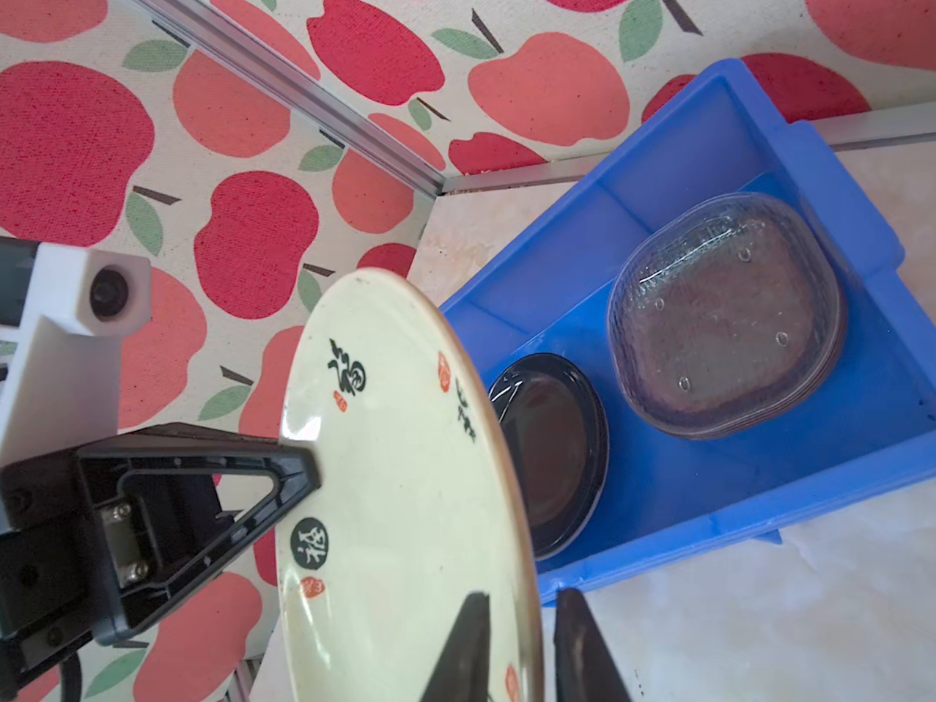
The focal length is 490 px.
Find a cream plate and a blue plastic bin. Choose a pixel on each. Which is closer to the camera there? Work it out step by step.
Cream plate: at (407, 534), depth ≈ 14.7 cm
Blue plastic bin: at (896, 421), depth ≈ 26.2 cm
Depths: 14.7 < 26.2
Closer to the camera: cream plate
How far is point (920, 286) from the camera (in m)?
0.278
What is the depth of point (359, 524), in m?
0.168
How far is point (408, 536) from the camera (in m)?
0.146
